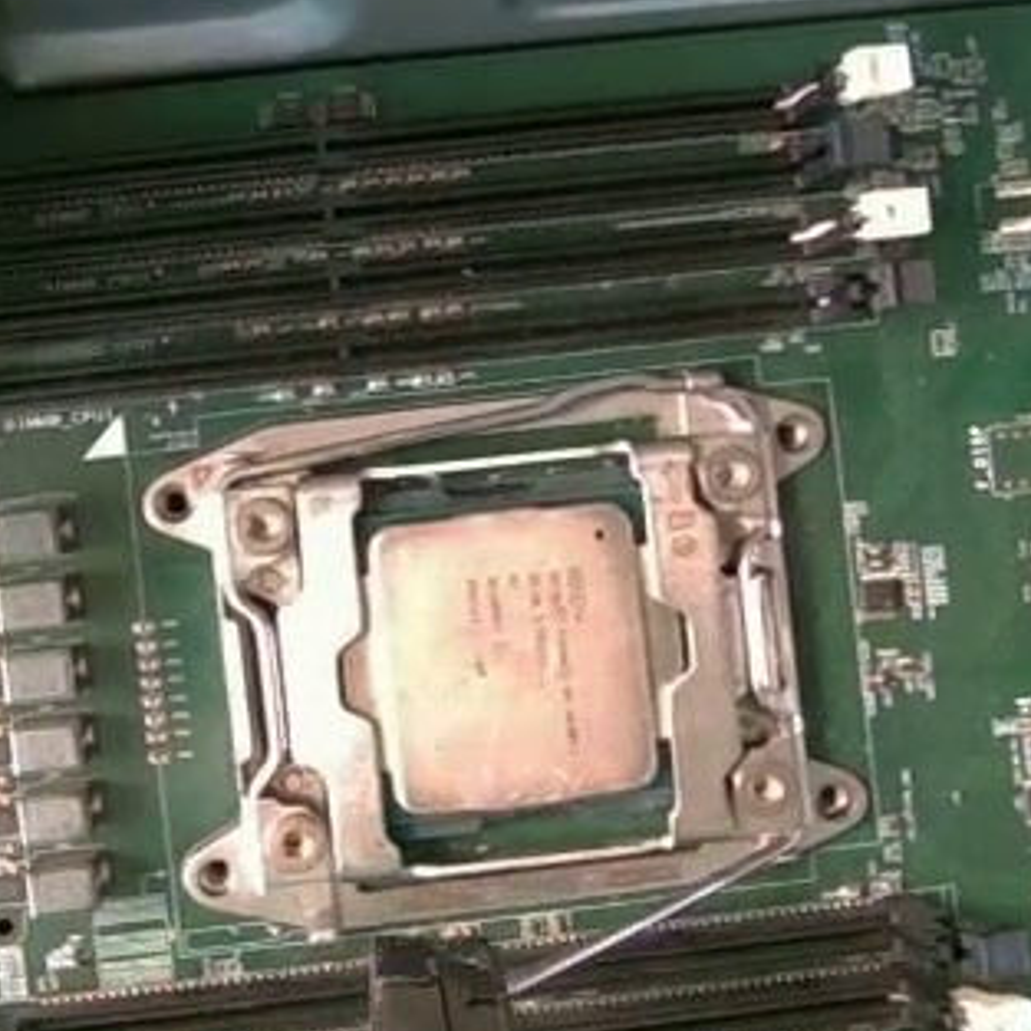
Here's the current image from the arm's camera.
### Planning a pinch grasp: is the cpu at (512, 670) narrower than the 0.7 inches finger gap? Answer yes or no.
no

